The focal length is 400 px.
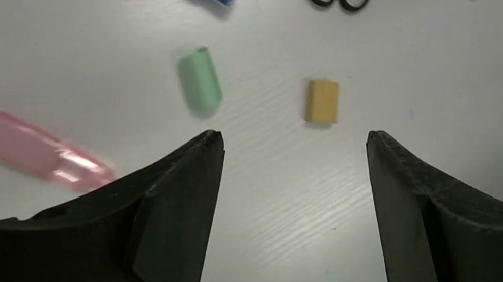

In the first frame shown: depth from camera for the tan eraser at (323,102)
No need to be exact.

0.31 meters

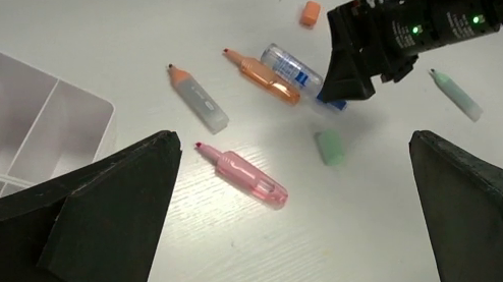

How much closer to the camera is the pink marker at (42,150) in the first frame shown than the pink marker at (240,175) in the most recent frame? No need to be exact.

0.18 meters

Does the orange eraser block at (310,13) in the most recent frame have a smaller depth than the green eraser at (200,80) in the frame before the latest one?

No

